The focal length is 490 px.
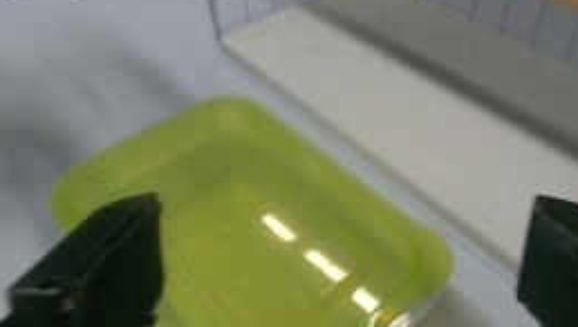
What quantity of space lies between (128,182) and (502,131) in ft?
0.674

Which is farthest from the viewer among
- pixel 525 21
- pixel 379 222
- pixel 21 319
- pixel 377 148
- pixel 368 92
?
pixel 525 21

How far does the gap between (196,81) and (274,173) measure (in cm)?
13.3

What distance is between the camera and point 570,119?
0.279 m

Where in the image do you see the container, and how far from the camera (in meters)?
[249,251], 0.246 meters

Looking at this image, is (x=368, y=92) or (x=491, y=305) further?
(x=368, y=92)

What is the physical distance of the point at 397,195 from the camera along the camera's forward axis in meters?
0.264

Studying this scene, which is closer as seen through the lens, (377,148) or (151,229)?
(151,229)

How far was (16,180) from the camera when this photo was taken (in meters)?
0.296

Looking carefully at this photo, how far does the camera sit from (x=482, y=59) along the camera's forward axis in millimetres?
329

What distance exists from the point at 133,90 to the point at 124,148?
133 millimetres

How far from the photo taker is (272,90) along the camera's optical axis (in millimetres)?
337

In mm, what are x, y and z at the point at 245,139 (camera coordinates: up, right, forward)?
(12, -23, 263)

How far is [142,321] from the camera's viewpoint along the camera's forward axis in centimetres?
7.9

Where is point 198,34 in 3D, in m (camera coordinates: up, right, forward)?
(0.104, -0.073, 0.405)

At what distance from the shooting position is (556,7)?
381 mm

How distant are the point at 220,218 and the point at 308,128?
87 millimetres

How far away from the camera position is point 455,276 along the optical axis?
228 mm
